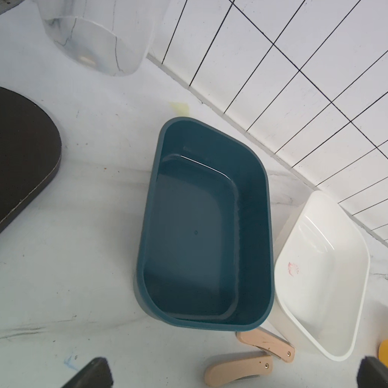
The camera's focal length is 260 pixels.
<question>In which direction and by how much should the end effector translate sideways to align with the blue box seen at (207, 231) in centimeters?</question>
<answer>3.0 centimetres to the left</answer>
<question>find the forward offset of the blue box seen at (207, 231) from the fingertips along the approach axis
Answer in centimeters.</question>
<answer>25.7 centimetres</answer>
